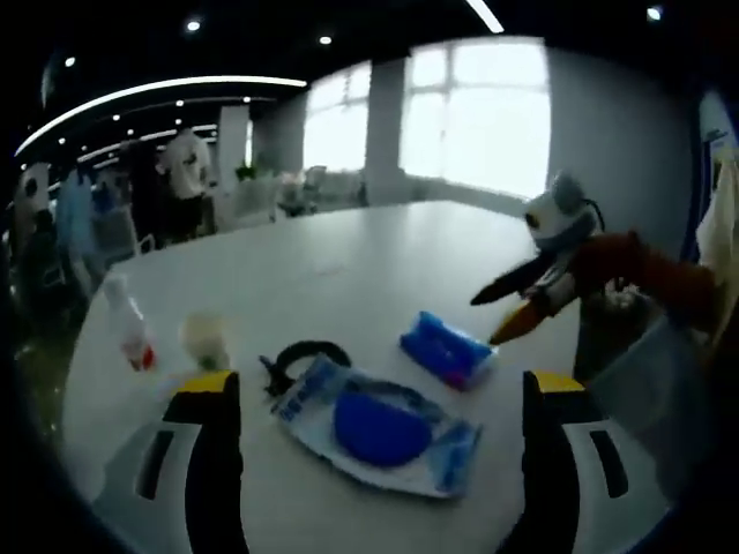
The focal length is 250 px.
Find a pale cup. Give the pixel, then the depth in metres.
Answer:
(206, 337), 0.233 metres

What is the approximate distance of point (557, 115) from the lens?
1402 mm

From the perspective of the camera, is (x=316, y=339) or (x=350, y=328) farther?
(x=350, y=328)

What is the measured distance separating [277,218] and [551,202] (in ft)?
7.636

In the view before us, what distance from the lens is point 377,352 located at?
0.352 metres

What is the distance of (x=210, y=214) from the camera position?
2260 mm

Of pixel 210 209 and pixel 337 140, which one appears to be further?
pixel 337 140

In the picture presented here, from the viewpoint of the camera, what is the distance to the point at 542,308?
6.65 inches

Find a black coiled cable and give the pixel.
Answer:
(303,360)

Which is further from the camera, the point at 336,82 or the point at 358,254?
the point at 336,82

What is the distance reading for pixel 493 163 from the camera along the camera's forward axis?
6.574ft

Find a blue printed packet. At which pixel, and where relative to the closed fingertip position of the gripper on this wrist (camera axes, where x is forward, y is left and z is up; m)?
(448,349), offset (0.201, -0.100, -0.060)

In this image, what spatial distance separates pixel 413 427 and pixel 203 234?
2892mm

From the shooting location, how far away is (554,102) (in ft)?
4.452

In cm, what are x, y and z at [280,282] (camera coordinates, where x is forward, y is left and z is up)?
(52.7, 22.7, -2.5)

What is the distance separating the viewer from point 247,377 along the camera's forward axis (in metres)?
0.275

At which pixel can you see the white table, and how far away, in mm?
(381, 248), 772 mm

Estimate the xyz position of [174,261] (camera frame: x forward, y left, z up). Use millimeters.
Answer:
(589, 665, 32)

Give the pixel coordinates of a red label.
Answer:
(148,357)

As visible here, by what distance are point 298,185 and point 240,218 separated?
50.96 inches

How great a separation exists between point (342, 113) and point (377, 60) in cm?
103.1

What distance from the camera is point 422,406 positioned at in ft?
0.829
